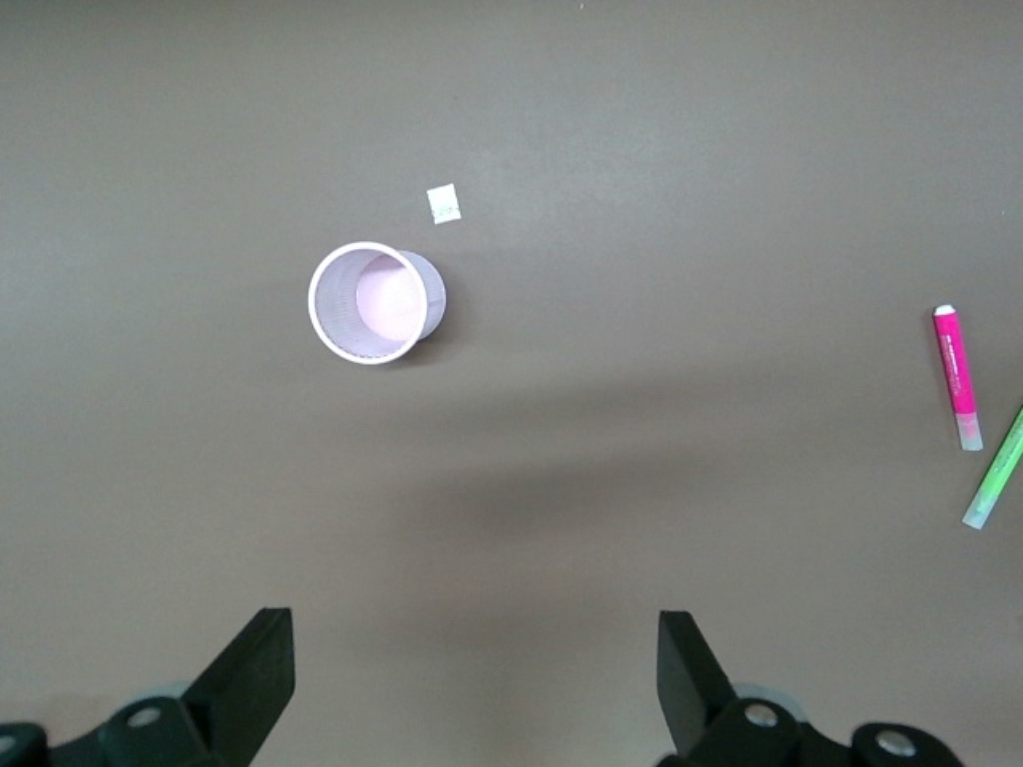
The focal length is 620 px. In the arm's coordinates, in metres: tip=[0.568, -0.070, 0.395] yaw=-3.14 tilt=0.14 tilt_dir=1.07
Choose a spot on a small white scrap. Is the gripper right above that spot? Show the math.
Small white scrap: pixel (441, 198)
Going straight down, the gripper lands at: (536, 363)
Error right in the image ≈ -0.080 m
Error up in the image ≈ 0.146 m
Image right, in the arm's axes = (cos(yaw), sin(yaw)) = (cos(-3.14), sin(-3.14)) = (-1.000, -0.002)
Image up, in the arm's axes = (-sin(yaw), cos(yaw)) = (0.002, -1.000)
Move = error right × image right + error up × image up = -0.080 × (-1.000, -0.002) + 0.146 × (0.002, -1.000) = (0.080, -0.146) m
Target = tip + move = (0.568, -0.070) + (0.080, -0.146) = (0.648, -0.216) m
Length of the move = √(0.080² + (-0.146)²) = 0.166 m
Lined up (within 0.02 m)? 0.166 ≥ 0.02, so no
